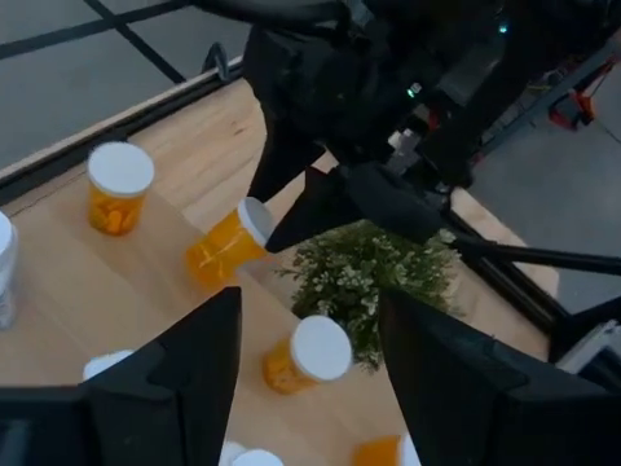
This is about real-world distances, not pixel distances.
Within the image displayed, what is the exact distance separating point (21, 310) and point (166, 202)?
0.476 ft

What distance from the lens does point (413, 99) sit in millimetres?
245

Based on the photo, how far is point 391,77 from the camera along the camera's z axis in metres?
0.237

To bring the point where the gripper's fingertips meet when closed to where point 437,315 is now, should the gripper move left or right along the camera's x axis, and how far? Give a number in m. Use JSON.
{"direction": "right", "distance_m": 0.025}

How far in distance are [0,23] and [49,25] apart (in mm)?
188

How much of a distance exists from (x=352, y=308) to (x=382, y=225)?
0.595 feet

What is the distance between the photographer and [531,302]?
0.787m

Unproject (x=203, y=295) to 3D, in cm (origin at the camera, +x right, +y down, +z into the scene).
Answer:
(-8.9, 5.2, 34.2)

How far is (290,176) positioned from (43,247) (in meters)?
0.193

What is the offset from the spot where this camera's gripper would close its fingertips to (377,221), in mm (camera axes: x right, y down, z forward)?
(33, -26, 112)

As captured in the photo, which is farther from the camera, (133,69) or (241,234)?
(133,69)

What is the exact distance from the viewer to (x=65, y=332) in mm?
275

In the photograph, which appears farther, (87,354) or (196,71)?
(196,71)

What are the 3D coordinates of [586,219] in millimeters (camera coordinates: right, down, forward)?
(1878, -92, 2996)

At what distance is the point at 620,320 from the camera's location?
2.272 feet

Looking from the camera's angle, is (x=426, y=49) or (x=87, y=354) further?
(x=87, y=354)

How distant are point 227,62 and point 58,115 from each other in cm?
114.5

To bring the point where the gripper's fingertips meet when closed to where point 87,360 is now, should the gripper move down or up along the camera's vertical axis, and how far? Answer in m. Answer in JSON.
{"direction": "down", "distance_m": 0.067}

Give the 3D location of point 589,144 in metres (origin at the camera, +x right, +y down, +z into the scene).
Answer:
(2.320, -0.740, 3.672)

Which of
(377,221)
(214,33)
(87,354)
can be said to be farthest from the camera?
(214,33)

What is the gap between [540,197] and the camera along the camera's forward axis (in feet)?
9.357

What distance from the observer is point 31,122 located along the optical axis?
1.434m

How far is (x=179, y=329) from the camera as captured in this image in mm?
77

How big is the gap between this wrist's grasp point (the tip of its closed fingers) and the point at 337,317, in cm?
29.3

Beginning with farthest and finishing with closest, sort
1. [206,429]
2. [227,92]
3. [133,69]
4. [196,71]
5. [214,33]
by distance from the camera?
[214,33]
[196,71]
[133,69]
[227,92]
[206,429]

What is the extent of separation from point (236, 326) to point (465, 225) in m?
0.779

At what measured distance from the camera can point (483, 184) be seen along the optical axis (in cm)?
259.9
